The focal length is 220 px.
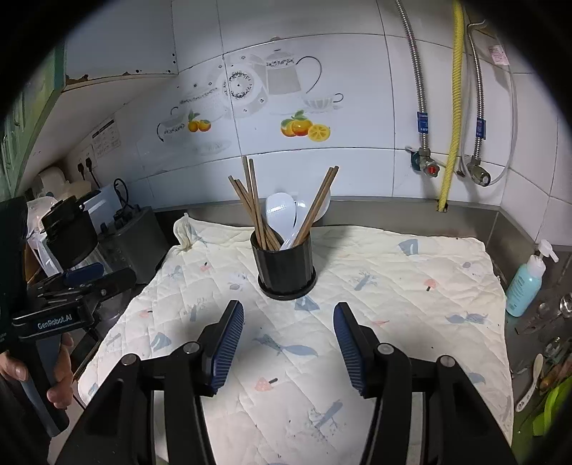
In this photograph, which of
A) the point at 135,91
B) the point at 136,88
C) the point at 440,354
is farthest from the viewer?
the point at 135,91

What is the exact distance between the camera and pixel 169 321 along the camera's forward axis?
0.374 m

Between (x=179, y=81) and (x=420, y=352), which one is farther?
(x=179, y=81)

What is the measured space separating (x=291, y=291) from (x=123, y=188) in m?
0.644

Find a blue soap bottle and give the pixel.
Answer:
[526, 283]

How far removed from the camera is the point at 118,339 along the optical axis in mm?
331

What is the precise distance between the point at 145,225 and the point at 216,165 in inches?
9.37

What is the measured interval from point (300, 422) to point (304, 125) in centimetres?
50.0

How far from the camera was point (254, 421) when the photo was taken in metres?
0.218

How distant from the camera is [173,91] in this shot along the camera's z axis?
1.230 feet

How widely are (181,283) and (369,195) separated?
47.2cm

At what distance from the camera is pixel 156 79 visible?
0.315 metres

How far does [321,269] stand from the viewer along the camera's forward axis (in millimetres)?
447

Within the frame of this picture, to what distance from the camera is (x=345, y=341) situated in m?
0.099

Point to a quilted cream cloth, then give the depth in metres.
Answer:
(375, 286), 0.384 metres

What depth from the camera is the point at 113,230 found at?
0.415 metres

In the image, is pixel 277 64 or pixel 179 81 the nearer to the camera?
pixel 277 64

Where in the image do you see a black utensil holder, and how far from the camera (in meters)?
(286, 268), 0.355 meters

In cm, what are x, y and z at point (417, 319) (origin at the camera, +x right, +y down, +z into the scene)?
(21.7, 12.2, 30.7)

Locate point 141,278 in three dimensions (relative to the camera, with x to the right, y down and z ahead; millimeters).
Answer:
(-374, 81, 469)
